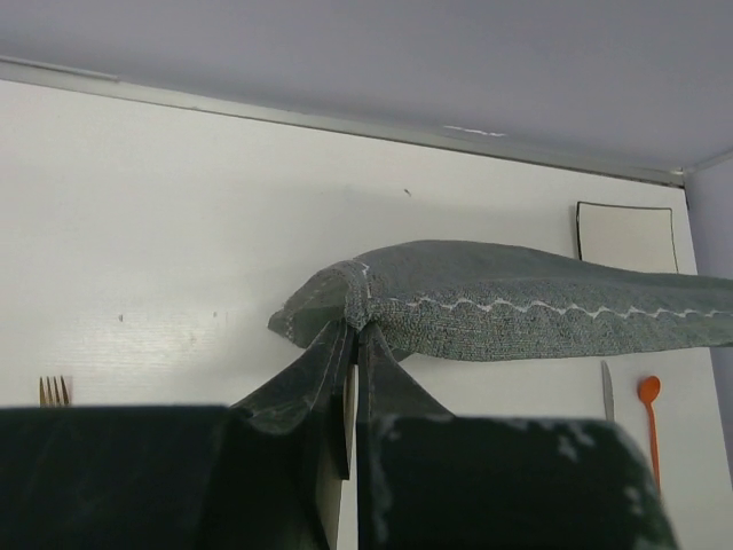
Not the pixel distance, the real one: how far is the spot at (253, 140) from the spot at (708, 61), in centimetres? Around 54.2cm
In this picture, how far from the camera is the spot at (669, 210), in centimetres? Around 76.4cm
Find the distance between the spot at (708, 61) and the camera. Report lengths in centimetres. Around 50.5cm
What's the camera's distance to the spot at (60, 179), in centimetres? Around 44.3cm
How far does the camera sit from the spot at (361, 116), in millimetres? Around 581mm
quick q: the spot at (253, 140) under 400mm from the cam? No
